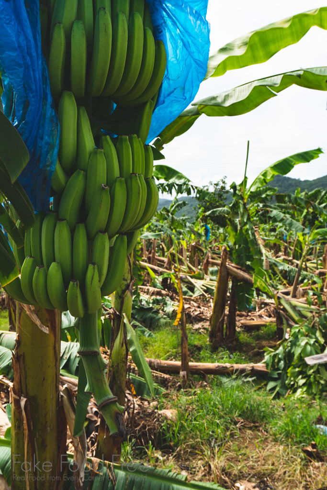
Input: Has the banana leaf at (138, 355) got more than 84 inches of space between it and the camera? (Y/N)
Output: N
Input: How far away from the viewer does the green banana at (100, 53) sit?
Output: 33.0 inches
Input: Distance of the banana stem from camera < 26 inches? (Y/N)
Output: N
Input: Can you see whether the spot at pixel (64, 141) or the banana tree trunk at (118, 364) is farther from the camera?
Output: the banana tree trunk at (118, 364)
